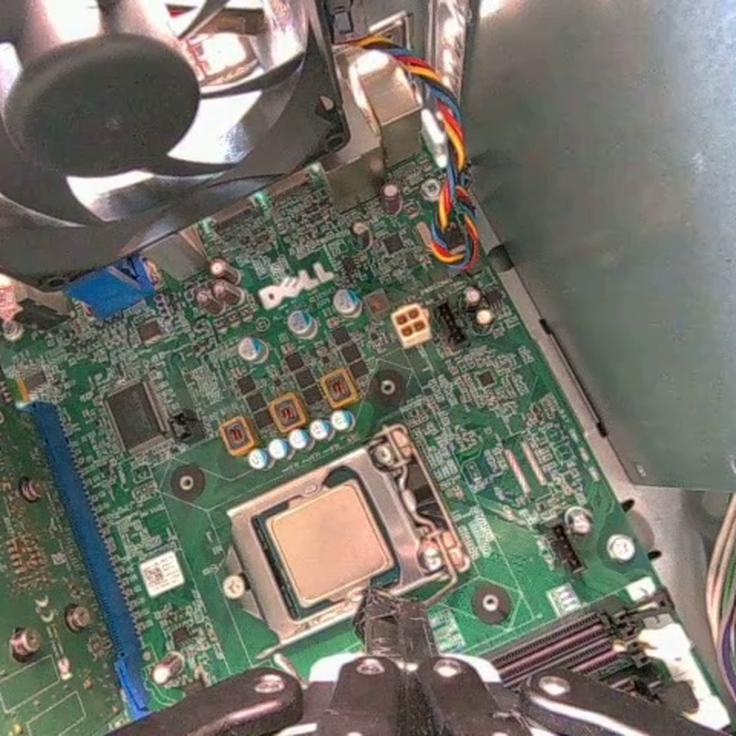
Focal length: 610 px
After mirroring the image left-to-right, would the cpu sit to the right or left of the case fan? left
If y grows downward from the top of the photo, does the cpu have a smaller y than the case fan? no
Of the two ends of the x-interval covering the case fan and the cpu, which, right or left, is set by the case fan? left
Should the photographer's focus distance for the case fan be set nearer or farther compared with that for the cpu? nearer
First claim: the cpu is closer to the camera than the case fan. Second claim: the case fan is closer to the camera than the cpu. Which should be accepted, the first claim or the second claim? the second claim
